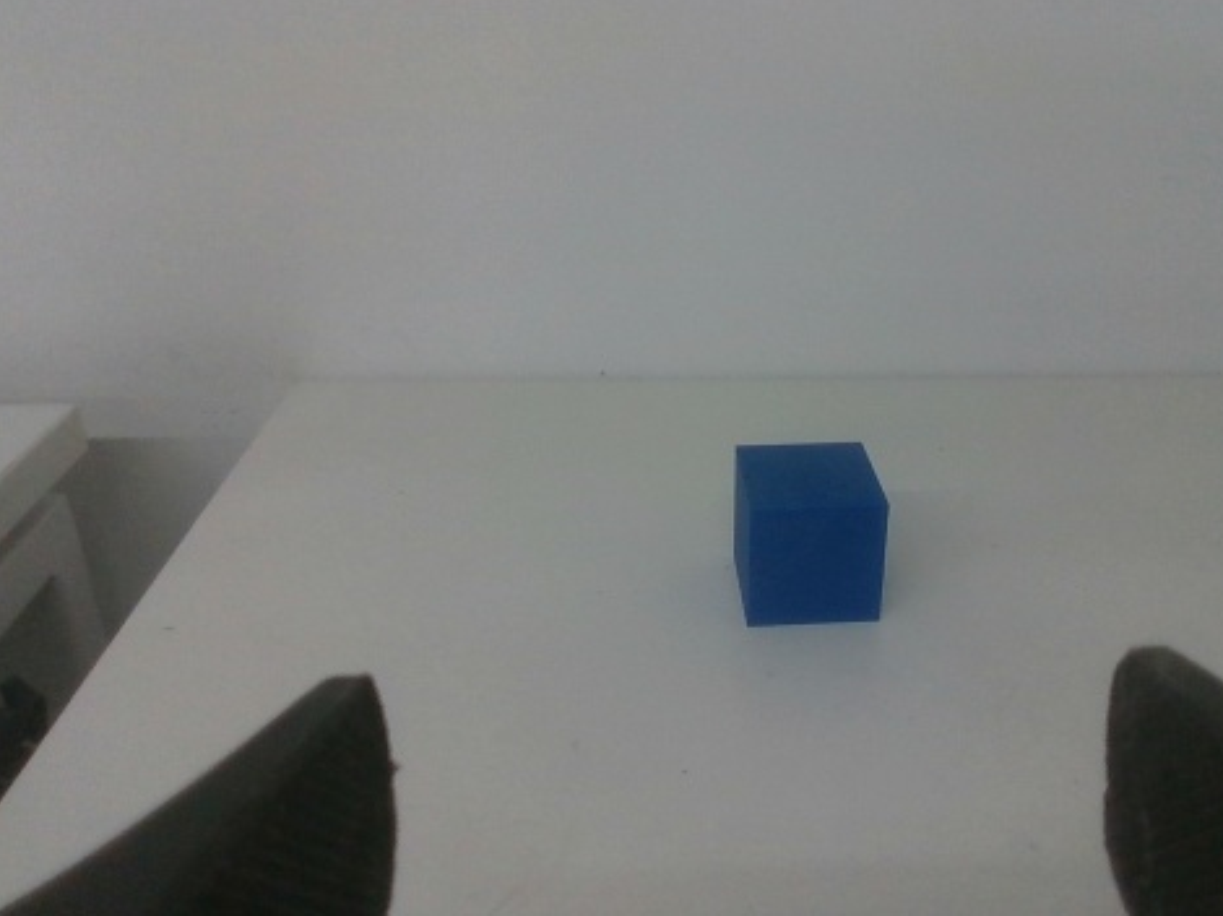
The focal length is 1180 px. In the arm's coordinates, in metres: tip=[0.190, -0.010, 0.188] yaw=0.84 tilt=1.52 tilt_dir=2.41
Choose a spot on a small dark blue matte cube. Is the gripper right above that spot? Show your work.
Small dark blue matte cube: pixel (810, 503)
Spot straight below the gripper: below the picture
Error right in the picture ≈ 0.028 m
Error up in the picture ≈ 0.270 m
Picture right, in the arm's axes = (cos(yaw), sin(yaw)) = (cos(0.84), sin(0.84)) = (0.667, 0.745)
Picture up, in the arm's axes = (-sin(yaw), cos(yaw)) = (-0.745, 0.667)
Move = error right × picture right + error up × picture up = 0.028 × (0.667, 0.745) + 0.270 × (-0.745, 0.667) = (-0.182, 0.201) m
Target = tip + move = (0.190, -0.010) + (-0.182, 0.201) = (0.008, 0.191) m
Length of the move = √((-0.182)² + 0.201²) = 0.271 m
Lined up (within 0.02 m)? 0.271 ≥ 0.02, so no
